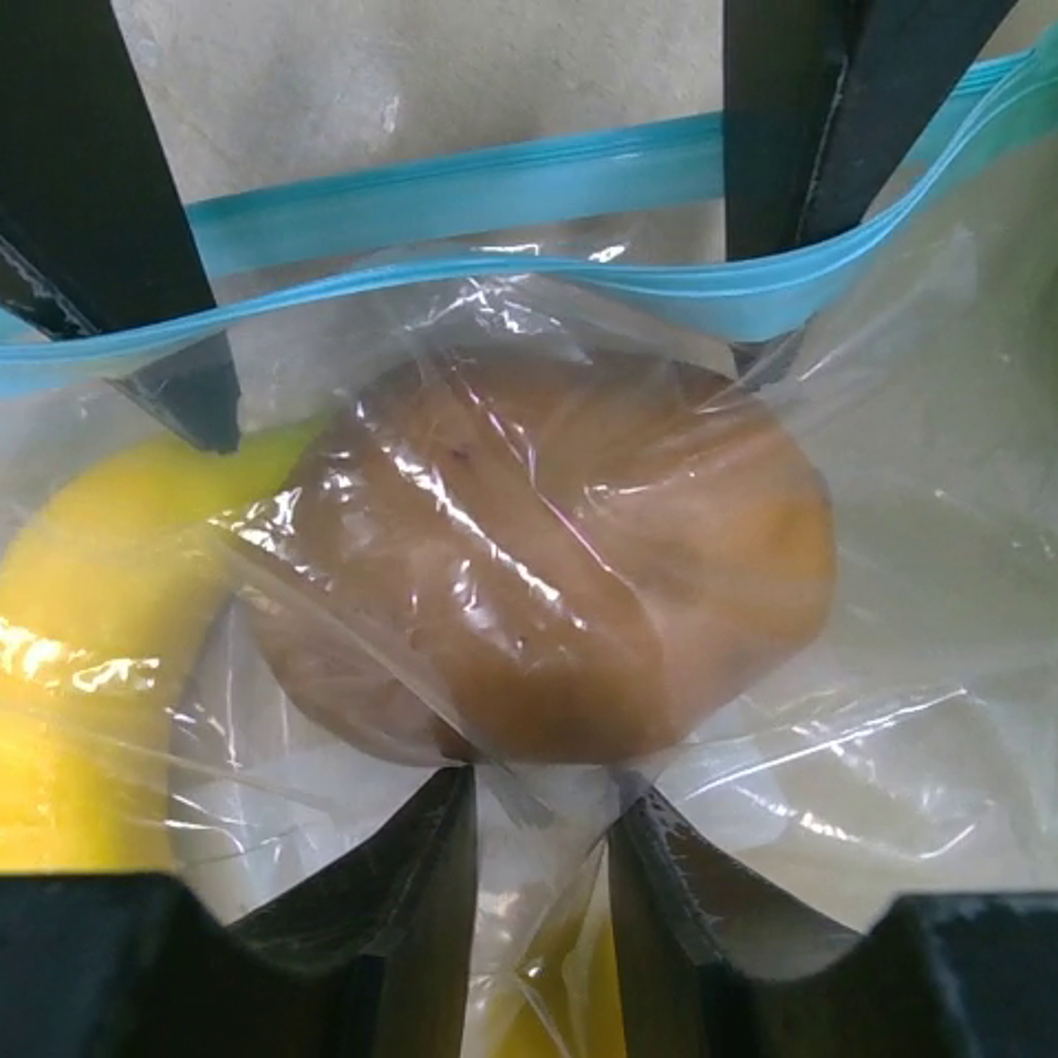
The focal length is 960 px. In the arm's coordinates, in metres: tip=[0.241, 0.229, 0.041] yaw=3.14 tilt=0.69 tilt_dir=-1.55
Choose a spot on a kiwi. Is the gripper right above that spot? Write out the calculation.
Kiwi: pixel (554, 571)
Where the gripper would land: (541, 776)
Gap right in the picture ≈ 0.002 m
Gap up in the picture ≈ 0.032 m
Picture right, in the arm's axes = (cos(yaw), sin(yaw)) = (cos(3.14), sin(3.14)) = (-1.000, 0.002)
Picture up, in the arm's axes = (-sin(yaw), cos(yaw)) = (-0.002, -1.000)
Move = gap right × picture right + gap up × picture up = 0.002 × (-1.000, 0.002) + 0.032 × (-0.002, -1.000) = (-0.002, -0.032) m
New position = tip + move = (0.241, 0.229) + (-0.002, -0.032) = (0.239, 0.197) m
Length of the move = √((-0.002)² + (-0.032)²) = 0.032 m
Lined up (within 0.02 m)? 0.032 ≥ 0.02, so no
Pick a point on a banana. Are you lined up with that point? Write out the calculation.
Banana: pixel (58, 706)
Where the gripper would land: (541, 776)
Gap right in the picture ≈ -0.085 m
Gap up in the picture ≈ 0.007 m
Picture right, in the arm's axes = (cos(yaw), sin(yaw)) = (cos(3.14), sin(3.14)) = (-1.000, 0.002)
Picture up, in the arm's axes = (-sin(yaw), cos(yaw)) = (-0.002, -1.000)
Move = gap right × picture right + gap up × picture up = -0.085 × (-1.000, 0.002) + 0.007 × (-0.002, -1.000) = (0.085, -0.007) m
New position = tip + move = (0.241, 0.229) + (0.085, -0.007) = (0.326, 0.222) m
Length of the move = √(0.085² + (-0.007)²) = 0.085 m
Lined up (within 0.02 m)? 0.085 ≥ 0.02, so no
